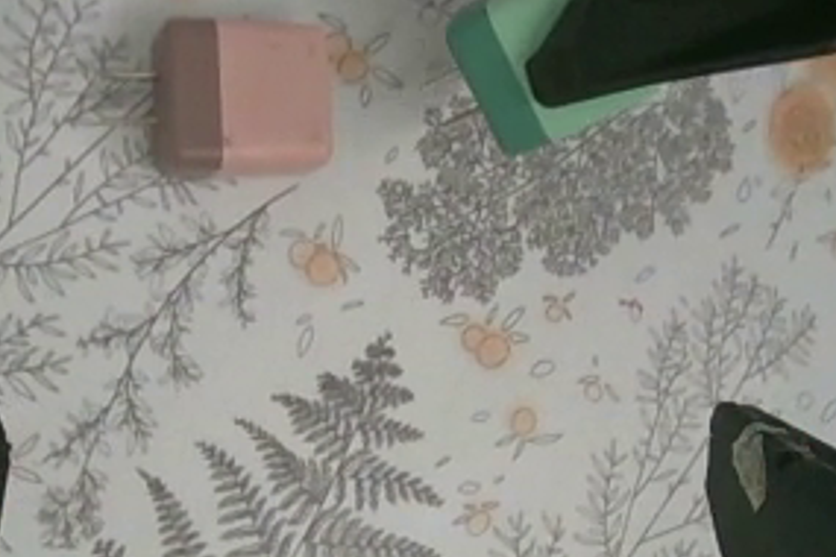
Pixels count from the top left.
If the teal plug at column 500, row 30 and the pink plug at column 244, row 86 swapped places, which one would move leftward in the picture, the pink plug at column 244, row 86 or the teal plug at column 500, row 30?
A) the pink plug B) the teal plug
B)
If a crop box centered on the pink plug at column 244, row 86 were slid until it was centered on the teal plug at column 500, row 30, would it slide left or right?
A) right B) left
A)
